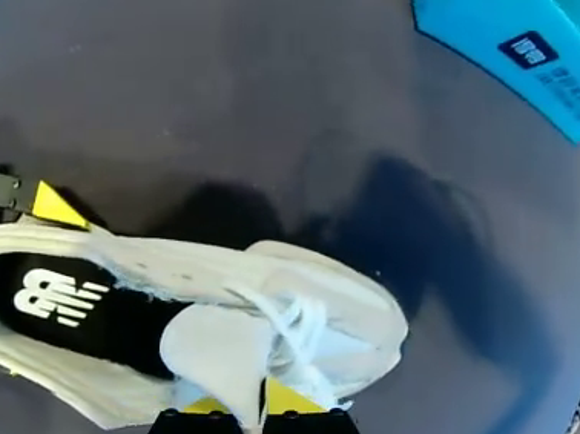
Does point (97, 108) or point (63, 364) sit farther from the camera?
Point (97, 108)

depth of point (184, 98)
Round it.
21 cm

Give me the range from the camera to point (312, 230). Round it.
23 cm

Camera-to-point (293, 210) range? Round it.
23 cm

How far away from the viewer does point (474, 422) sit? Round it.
29 cm

